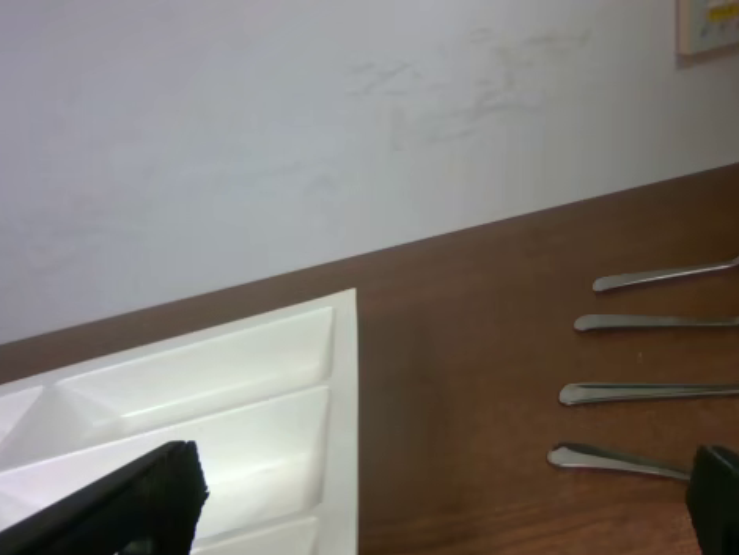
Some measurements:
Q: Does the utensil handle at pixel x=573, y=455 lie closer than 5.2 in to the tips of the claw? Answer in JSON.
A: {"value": false}
